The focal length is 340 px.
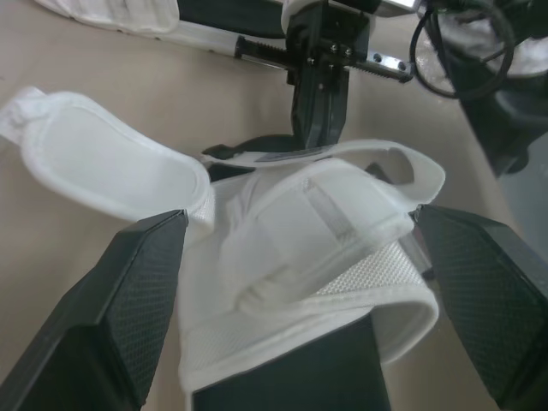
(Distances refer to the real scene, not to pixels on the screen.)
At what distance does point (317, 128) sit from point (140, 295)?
0.547ft

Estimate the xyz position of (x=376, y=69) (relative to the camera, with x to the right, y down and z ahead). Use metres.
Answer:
(0.070, -0.094, 0.232)

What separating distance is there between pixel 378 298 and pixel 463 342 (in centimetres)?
3.3

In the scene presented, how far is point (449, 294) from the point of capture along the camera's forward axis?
8.5 cm

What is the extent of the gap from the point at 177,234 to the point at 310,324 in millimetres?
53

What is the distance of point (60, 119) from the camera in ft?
0.524

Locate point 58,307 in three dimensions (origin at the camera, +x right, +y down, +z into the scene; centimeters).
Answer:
(-4.0, 1.9, 6.1)

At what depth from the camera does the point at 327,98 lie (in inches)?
8.57

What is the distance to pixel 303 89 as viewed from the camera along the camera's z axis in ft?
0.721

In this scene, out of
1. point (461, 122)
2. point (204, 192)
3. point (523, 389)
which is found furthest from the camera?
point (461, 122)

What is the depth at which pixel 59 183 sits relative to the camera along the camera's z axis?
14.7 cm

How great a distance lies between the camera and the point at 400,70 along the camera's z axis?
0.780 feet

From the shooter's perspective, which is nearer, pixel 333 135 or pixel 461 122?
pixel 333 135

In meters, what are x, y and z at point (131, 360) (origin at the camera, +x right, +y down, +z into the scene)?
(-0.027, 0.029, 0.063)

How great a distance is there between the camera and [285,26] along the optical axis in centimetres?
24.4

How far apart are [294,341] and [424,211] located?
0.059 metres

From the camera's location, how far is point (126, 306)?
0.062 m

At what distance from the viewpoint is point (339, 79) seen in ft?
0.730

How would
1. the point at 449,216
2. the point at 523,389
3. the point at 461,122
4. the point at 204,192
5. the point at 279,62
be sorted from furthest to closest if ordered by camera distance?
the point at 461,122 → the point at 279,62 → the point at 204,192 → the point at 449,216 → the point at 523,389

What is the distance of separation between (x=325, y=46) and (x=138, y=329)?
0.668 ft

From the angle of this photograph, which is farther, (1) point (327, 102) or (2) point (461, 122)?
(2) point (461, 122)

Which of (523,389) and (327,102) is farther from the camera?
(327,102)
